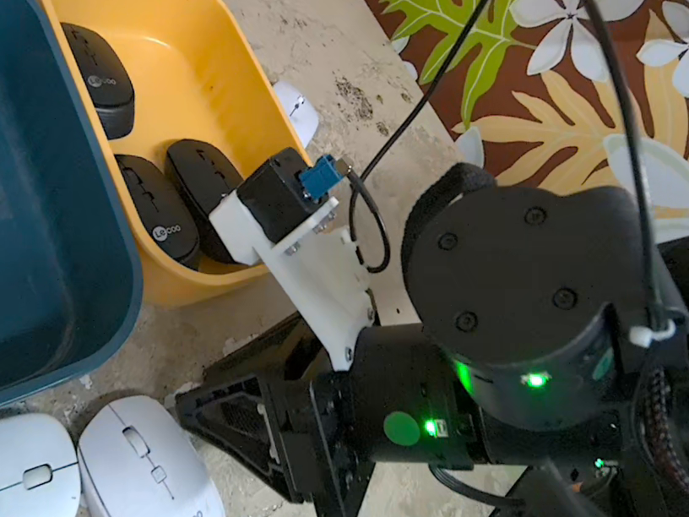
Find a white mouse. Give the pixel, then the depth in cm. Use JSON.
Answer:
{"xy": [12, 483], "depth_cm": 23.9}

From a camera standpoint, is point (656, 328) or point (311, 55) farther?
point (311, 55)

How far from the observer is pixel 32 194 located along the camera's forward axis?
12.57 inches

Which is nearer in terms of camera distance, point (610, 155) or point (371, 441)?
point (371, 441)

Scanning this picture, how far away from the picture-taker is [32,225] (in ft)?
1.028

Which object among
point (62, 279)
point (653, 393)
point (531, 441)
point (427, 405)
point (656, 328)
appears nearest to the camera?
point (656, 328)

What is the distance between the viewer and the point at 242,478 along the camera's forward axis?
351 mm

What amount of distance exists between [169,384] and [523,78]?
0.614 metres

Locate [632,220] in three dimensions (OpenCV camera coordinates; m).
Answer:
(0.081, -0.012, 0.180)

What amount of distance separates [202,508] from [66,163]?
190 millimetres

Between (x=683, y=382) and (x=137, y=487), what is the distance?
9.03 inches

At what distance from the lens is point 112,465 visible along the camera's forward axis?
276mm

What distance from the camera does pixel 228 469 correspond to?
0.346 metres

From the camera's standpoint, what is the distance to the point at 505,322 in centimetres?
17.8

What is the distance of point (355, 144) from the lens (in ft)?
1.971

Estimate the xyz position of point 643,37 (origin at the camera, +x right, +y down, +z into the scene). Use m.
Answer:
(0.330, -0.237, 0.678)

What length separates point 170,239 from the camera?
0.343 m

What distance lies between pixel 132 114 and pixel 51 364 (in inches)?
6.99
